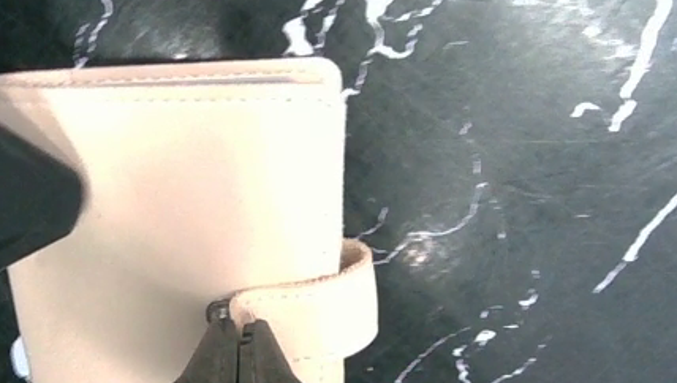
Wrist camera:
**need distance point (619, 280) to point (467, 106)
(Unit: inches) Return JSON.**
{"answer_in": 2.2}

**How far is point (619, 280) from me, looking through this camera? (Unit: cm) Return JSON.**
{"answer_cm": 16.8}

